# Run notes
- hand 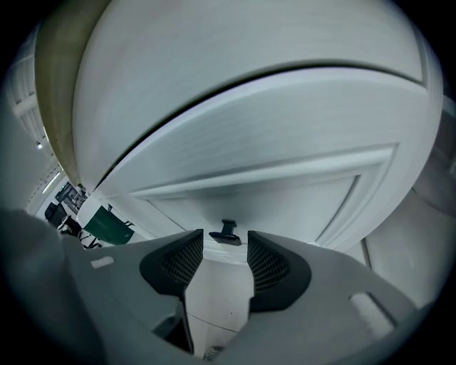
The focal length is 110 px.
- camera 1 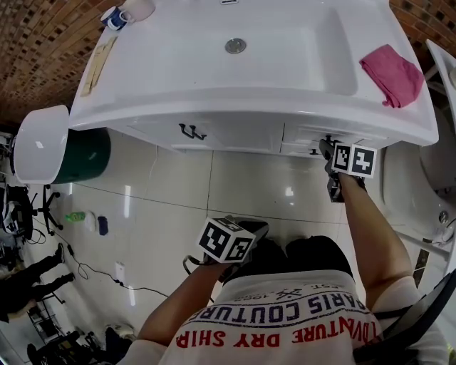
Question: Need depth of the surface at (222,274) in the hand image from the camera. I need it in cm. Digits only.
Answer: 47.5

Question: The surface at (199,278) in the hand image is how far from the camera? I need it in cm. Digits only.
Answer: 48.1

